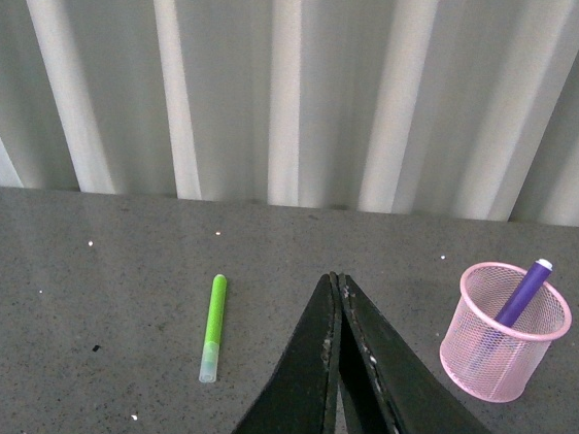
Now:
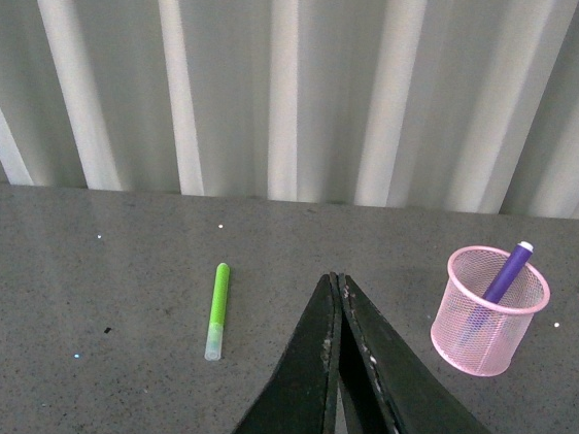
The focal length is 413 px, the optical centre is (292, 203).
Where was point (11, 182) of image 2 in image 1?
[0, 184]
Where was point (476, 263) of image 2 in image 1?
[490, 280]
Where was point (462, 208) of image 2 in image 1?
[470, 215]
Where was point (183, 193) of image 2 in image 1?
[180, 197]
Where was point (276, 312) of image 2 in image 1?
[276, 329]
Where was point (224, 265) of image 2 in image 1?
[221, 276]
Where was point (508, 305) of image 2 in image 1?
[525, 329]
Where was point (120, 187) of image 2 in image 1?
[113, 190]
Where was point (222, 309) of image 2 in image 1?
[218, 326]
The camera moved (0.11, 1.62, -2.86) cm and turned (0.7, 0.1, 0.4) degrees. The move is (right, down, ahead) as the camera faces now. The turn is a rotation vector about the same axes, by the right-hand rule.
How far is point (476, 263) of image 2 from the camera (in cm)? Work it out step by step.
In image 1: (490, 280)
Lens distortion: small
With the camera's turn undone = (490, 280) rotated by (-0.7, -0.1, -0.4) degrees = (490, 284)
Shift in y = 284 - 263 = 21 px
Pixels from centre = 284 - 203 = 81 px
Depth = (focal length * move down - pixels from centre * move ahead) / shift = (413 * 1.62 - 81 * (-2.86)) / 21 = (669.06 - (-231.66)) / 21 = 900.72 / 21 = 42.9 cm
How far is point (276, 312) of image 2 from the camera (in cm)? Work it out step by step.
In image 1: (276, 329)
Lens distortion: small
With the camera's turn undone = (276, 329) rotated by (-0.7, -0.1, -0.4) degrees = (276, 335)
Shift in y = 335 - 312 = 23 px
Pixels from centre = 335 - 203 = 132 px
Depth = (focal length * move down - pixels from centre * move ahead) / shift = (413 * 1.62 - 132 * (-2.86)) / 23 = (669.06 - (-377.52)) / 23 = 1046.58 / 23 = 45.5 cm
